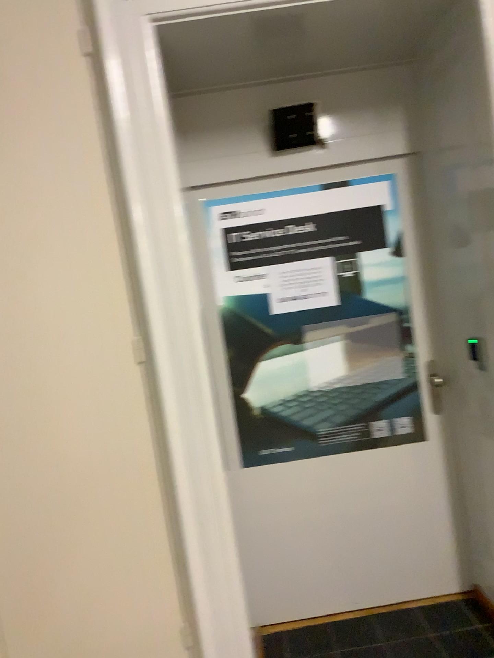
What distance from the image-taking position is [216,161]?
229 centimetres

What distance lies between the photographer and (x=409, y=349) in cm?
238

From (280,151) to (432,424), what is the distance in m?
1.36

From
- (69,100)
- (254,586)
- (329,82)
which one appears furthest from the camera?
(254,586)

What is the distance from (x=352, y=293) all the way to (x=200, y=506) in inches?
44.3

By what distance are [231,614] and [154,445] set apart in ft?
1.95

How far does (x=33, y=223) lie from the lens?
1.70 m

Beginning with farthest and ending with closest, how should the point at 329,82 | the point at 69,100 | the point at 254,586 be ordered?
1. the point at 254,586
2. the point at 329,82
3. the point at 69,100

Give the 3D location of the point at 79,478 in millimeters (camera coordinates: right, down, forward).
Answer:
(-532, 501, 1751)

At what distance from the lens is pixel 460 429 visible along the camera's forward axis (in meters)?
2.39

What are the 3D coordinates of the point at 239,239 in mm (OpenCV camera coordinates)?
(-28, -355, 2342)

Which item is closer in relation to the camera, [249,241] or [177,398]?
[177,398]

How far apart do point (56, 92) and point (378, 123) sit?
130 cm

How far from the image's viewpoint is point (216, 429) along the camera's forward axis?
172cm

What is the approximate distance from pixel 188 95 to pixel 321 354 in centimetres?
122

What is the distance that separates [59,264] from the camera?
170 centimetres

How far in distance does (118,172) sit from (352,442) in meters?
1.50

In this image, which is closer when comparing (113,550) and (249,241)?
(113,550)

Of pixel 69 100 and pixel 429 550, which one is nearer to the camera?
pixel 69 100

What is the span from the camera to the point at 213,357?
1.72 m

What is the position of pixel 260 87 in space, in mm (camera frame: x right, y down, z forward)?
(58, -963, 2242)

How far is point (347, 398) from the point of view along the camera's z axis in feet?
7.85

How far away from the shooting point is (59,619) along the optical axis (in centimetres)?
178
